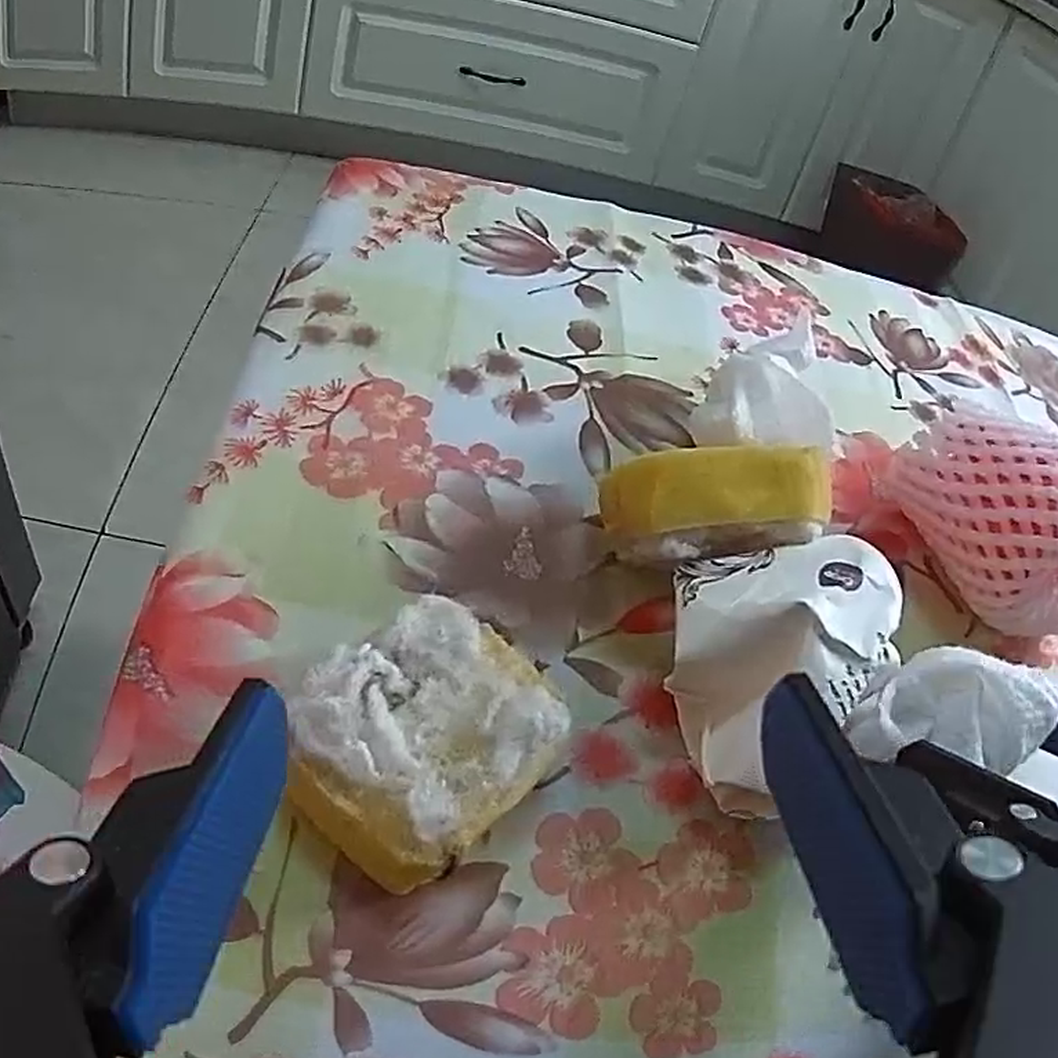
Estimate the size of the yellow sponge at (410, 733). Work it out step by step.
Actual span ≈ 5.5 cm
Endpoints: (336, 649), (492, 825)
Apparent span = √((492 − 336)² + (825 − 649)²) = 235 px
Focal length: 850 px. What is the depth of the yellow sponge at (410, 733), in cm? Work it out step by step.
Distance = focal length × actual span / apparent span = 850 × 5.5 / 235 = 19.9 cm
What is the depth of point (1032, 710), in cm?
20.5
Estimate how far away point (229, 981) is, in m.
0.164
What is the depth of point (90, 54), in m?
1.428
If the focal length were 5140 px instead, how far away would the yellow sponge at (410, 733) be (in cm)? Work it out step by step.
Distance = focal length × actual span / apparent span = 5140 × 5.5 / 235 = 120.3 cm
